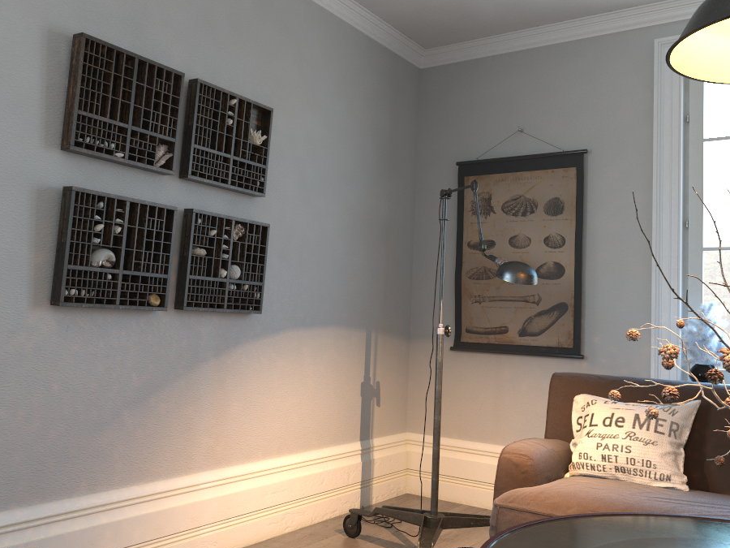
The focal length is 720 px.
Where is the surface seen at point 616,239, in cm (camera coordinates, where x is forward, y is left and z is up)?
(383, -133, 19)

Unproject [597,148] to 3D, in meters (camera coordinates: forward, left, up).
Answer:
(3.92, -1.27, 0.68)

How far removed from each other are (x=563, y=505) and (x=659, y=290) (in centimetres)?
153

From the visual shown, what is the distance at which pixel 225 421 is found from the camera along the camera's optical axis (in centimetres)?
318

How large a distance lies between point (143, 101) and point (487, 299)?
7.47 ft

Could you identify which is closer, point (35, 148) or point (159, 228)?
point (35, 148)

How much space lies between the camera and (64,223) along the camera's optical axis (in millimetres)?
2468

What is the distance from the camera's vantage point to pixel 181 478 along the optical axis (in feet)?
9.68

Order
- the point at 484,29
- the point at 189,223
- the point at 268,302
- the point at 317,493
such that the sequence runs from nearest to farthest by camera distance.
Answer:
1. the point at 189,223
2. the point at 268,302
3. the point at 317,493
4. the point at 484,29

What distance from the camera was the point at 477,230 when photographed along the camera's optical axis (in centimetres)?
425

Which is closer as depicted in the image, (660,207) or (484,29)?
(660,207)

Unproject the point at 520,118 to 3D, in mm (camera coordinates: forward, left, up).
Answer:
(4191, -906, 909)

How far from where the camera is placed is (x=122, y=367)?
2.73 m

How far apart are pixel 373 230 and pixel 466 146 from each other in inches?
31.8

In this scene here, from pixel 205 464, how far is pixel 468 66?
9.20 feet

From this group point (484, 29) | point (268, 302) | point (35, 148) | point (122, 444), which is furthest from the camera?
point (484, 29)

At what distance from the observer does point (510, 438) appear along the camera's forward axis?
4.07 meters

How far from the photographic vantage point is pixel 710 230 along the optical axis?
362 cm

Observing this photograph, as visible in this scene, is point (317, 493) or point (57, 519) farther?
point (317, 493)

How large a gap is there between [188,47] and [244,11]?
16.4 inches

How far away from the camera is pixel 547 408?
3369 millimetres

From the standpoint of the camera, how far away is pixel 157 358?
2863 millimetres

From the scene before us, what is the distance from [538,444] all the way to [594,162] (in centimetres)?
170
